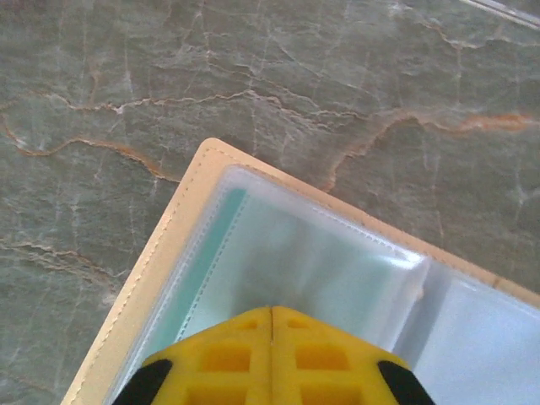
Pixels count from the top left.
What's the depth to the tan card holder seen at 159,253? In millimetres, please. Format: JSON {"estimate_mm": 112}
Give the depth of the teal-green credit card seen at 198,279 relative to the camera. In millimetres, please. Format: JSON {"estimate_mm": 110}
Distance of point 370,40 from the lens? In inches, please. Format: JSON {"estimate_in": 4.7}
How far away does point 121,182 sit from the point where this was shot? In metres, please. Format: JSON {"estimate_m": 0.118}
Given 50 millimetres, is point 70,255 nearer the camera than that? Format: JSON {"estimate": false}
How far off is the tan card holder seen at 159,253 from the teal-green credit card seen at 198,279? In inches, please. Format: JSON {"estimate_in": 0.6}
